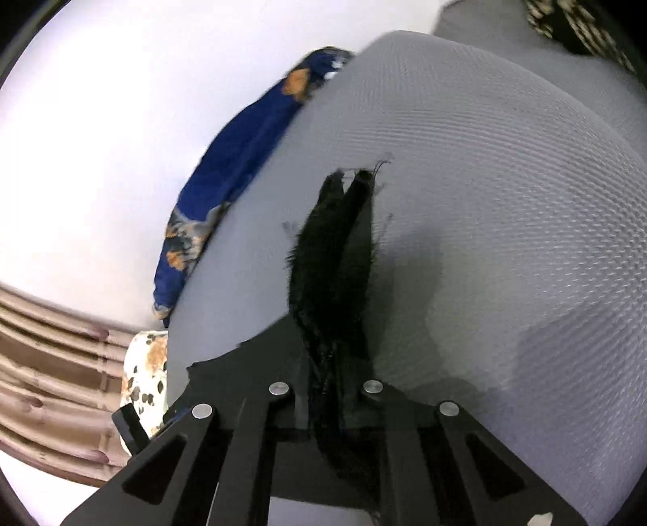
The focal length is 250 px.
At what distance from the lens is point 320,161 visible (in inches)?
11.33

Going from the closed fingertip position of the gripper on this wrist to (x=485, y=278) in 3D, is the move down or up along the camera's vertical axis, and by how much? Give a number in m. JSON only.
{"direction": "up", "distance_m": 0.034}

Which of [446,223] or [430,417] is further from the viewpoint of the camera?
[446,223]

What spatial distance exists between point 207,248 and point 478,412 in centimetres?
66.2

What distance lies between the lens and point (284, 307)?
0.261 m

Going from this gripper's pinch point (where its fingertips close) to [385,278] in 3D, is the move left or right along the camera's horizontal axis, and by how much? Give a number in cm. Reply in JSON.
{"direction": "right", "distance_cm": 4.3}

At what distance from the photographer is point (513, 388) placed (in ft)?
0.295

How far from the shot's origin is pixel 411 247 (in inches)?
6.49

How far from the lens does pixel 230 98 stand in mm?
392

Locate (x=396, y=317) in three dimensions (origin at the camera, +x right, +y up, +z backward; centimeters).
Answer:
(4.8, -2.8, -15.9)

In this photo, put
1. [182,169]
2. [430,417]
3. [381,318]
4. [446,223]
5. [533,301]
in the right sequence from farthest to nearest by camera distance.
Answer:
[182,169] > [381,318] > [446,223] > [533,301] > [430,417]

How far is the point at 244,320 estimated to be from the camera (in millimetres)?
332

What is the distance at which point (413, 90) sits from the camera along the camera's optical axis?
7.72 inches

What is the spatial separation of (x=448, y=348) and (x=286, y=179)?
0.311 metres

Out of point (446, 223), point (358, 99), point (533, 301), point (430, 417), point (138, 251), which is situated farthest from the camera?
point (138, 251)

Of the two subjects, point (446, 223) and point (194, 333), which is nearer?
point (446, 223)

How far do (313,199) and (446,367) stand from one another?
0.223 m

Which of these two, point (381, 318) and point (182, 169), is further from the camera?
point (182, 169)

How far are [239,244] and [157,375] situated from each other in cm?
80.9

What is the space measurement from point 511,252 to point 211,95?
1.837ft

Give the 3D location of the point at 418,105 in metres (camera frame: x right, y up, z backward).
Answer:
(0.092, 0.164, -0.188)

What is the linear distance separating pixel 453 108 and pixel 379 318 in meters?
0.188

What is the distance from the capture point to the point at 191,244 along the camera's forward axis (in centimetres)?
59.4

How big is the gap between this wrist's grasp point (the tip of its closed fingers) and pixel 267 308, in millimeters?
175

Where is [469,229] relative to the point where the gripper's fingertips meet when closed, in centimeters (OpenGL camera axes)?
(8.9, 6.5, -0.5)

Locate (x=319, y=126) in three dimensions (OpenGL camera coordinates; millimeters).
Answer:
(-6, 217, -317)

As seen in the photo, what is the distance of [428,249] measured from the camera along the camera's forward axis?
0.154 metres
